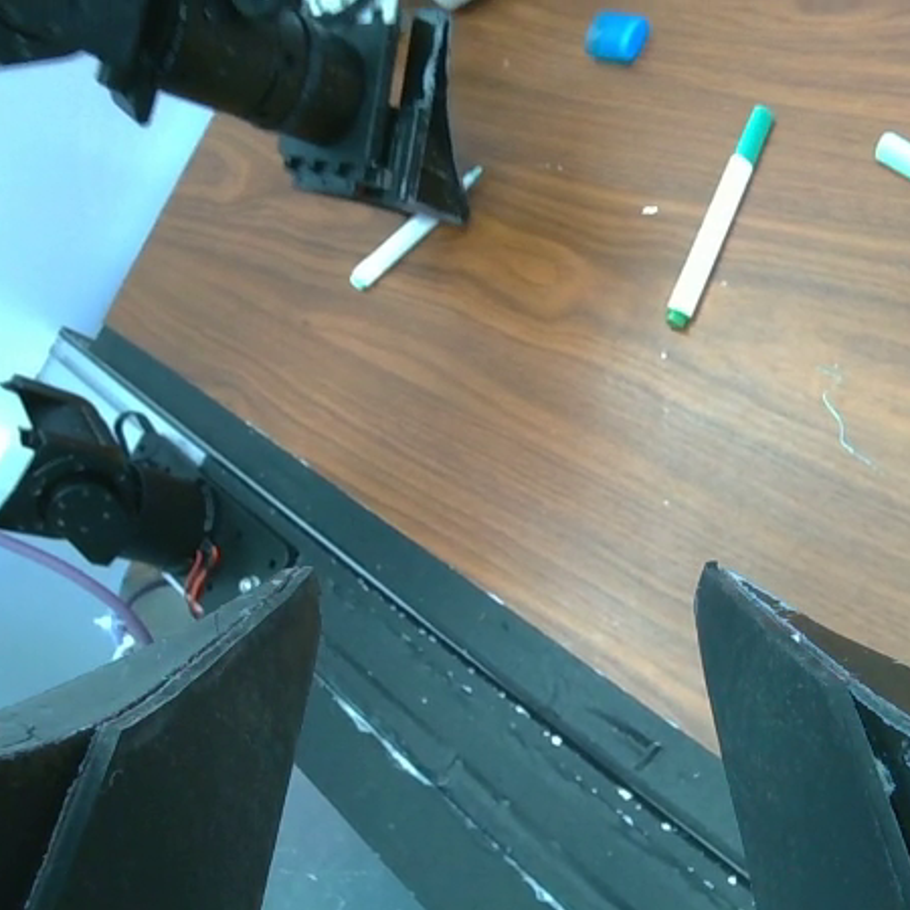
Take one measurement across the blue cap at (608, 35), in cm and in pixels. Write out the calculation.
Actual size: about 3.5 cm
Opposite edges: (588, 33), (646, 41)
Apparent size = sqrt((646 - 588)^2 + (41 - 33)^2) = 59 px
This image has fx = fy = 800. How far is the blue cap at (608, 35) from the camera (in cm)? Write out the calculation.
Distance = focal length * actual size / apparent size = 800 * 3.5 / 59 = 47.5 cm
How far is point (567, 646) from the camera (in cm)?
39.9
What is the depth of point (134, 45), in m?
0.31
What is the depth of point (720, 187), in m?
0.41
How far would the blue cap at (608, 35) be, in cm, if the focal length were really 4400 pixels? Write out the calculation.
Distance = focal length * actual size / apparent size = 4400 * 3.5 / 59 = 261.0 cm
